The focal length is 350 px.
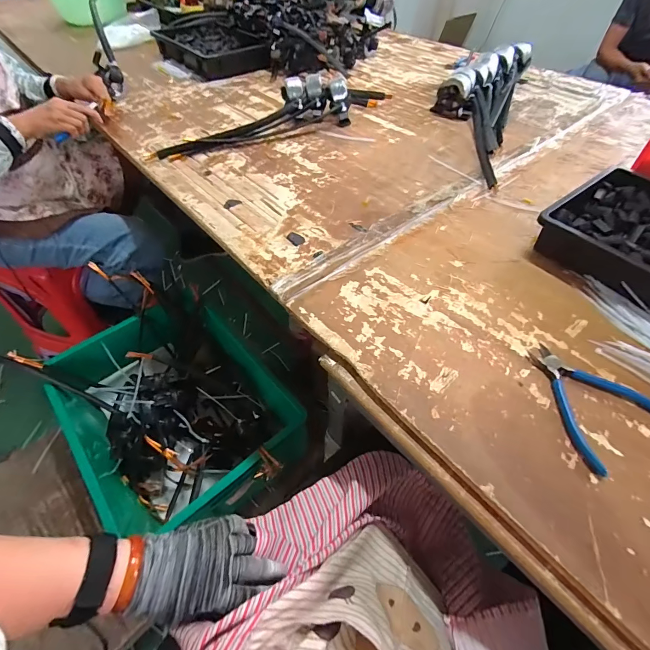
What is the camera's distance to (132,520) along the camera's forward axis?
0.78m

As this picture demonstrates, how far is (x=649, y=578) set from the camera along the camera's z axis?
0.989 feet

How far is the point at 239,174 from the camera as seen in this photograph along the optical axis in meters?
0.69

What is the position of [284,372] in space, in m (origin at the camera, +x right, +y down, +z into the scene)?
(-0.146, 0.171, 1.274)

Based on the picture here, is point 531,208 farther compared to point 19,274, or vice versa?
point 19,274

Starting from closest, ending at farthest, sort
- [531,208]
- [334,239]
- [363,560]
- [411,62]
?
[363,560] → [334,239] → [531,208] → [411,62]

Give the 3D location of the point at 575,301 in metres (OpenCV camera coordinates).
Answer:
(0.353, -0.033, 0.495)

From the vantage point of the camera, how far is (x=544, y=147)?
763mm

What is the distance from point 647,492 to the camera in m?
0.34

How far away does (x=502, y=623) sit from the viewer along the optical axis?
398mm

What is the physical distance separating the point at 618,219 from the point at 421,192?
307 millimetres

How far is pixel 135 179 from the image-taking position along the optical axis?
1033 mm

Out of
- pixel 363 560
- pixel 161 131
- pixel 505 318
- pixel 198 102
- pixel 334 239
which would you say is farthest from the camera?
pixel 198 102

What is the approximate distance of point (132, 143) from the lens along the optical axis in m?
0.77

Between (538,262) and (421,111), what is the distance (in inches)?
22.47

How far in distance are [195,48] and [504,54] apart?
92.2 centimetres

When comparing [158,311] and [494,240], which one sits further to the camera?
[158,311]

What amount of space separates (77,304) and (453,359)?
1063 mm

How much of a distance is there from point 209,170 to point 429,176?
17.29 inches

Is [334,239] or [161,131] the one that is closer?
[334,239]

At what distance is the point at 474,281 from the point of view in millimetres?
520

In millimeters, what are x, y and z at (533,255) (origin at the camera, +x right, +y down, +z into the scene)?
(328, -110, 555)

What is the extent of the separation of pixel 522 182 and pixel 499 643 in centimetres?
71.7
